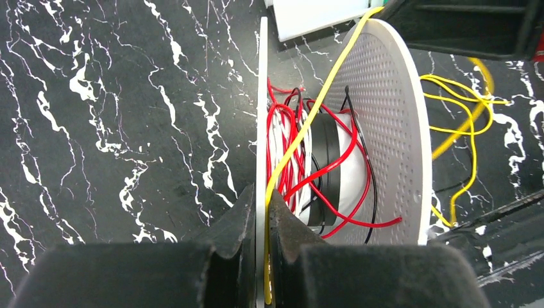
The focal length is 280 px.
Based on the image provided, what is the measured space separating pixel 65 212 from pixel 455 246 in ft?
1.64

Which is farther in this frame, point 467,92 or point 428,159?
point 467,92

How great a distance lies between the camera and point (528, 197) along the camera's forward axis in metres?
0.35

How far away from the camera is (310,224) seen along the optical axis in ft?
0.56

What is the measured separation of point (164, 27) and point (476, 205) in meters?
0.45

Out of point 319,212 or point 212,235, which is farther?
point 319,212

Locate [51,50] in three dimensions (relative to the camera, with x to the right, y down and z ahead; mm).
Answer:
(-265, -131, 337)

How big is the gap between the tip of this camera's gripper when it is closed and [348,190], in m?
0.05

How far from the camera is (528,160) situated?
34.6cm

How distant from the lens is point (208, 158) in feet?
1.13

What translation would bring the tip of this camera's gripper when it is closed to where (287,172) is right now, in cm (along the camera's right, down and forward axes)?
(1.4, -0.9, 0.6)

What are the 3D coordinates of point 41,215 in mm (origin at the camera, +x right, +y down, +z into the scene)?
(-286, 74, 348)

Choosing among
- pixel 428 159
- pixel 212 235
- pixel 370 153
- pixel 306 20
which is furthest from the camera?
pixel 306 20

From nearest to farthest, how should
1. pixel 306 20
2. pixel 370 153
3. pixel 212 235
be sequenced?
pixel 212 235 → pixel 370 153 → pixel 306 20

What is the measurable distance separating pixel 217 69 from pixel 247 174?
134 millimetres

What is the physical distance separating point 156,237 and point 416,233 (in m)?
0.32

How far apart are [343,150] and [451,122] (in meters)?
0.26

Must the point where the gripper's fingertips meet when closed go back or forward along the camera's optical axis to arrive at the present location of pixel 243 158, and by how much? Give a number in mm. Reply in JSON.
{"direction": "forward", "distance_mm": 195}

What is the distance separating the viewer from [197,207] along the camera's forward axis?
1.141ft

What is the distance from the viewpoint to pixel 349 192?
0.521 feet

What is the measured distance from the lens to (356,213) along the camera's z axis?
162mm

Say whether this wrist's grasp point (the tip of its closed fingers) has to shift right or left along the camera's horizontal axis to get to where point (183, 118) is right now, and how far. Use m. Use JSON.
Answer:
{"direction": "left", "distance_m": 0.100}

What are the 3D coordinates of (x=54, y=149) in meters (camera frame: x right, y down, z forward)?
(-0.266, -0.009, 0.343)

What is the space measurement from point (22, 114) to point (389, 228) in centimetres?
42.7

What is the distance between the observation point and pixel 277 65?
1.110 ft

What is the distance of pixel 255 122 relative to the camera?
34.2cm
